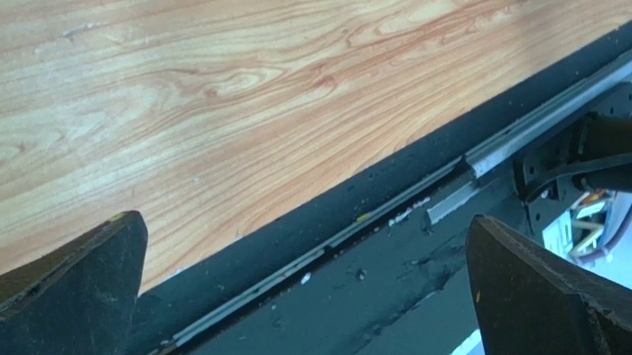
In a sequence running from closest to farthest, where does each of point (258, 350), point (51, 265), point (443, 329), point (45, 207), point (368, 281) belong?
point (51, 265) < point (45, 207) < point (258, 350) < point (368, 281) < point (443, 329)

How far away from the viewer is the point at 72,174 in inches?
9.43

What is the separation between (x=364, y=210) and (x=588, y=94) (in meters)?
0.27

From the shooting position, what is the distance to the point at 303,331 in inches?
12.94

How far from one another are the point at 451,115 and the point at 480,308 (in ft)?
0.89

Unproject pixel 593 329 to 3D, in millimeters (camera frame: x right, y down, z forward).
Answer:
(40, 22, 85)

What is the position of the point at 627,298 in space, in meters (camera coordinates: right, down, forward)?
(0.049, 0.019, 0.093)

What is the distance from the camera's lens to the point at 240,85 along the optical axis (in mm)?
286

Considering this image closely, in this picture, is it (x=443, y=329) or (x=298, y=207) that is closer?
(x=298, y=207)

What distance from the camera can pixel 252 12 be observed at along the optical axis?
0.29 metres

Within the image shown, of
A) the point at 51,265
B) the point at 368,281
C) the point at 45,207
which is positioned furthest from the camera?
the point at 368,281

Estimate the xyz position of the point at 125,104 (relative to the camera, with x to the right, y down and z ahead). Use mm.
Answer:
(-82, -32, 250)

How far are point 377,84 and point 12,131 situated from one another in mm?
202

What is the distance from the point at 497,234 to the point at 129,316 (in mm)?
85

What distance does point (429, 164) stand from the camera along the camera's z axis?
40.0 cm

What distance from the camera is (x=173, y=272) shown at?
0.902 ft

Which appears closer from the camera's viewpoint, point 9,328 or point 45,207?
point 9,328

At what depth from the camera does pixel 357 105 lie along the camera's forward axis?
338 millimetres

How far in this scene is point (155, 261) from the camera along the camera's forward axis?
0.27 meters

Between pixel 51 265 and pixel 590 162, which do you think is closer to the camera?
pixel 51 265

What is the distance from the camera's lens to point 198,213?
280mm

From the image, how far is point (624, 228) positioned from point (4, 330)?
23.58 inches

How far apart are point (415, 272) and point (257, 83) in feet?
0.56
